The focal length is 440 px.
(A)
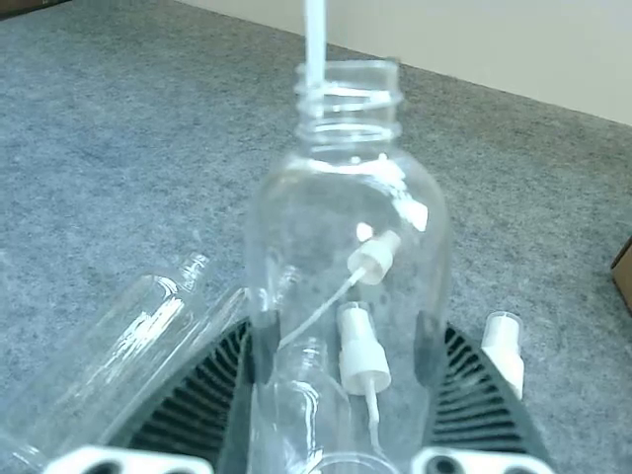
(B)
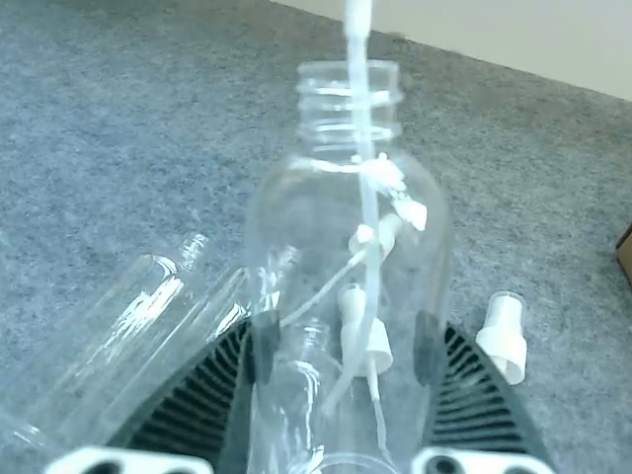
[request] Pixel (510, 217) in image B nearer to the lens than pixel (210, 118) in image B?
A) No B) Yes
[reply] B) Yes
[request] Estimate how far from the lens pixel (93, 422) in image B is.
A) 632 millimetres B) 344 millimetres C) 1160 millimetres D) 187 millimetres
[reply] D) 187 millimetres
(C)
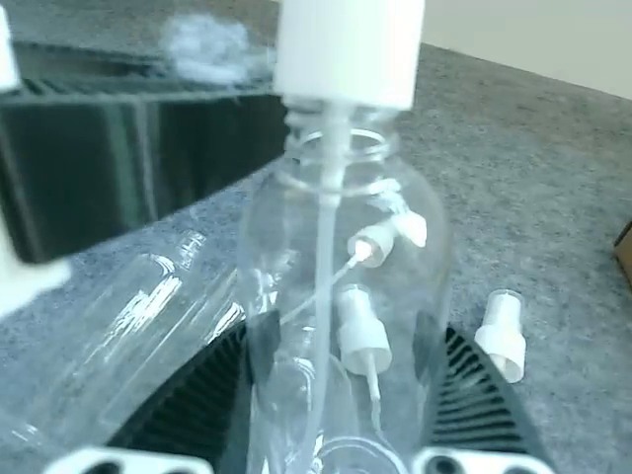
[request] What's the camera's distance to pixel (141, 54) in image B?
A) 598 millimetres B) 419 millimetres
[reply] B) 419 millimetres
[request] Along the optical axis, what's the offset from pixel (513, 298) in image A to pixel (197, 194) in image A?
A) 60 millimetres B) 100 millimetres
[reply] A) 60 millimetres
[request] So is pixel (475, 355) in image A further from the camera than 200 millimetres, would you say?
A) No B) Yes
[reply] A) No
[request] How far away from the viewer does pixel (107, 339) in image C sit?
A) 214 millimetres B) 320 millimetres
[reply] A) 214 millimetres
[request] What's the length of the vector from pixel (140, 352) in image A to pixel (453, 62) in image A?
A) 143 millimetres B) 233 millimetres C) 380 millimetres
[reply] C) 380 millimetres
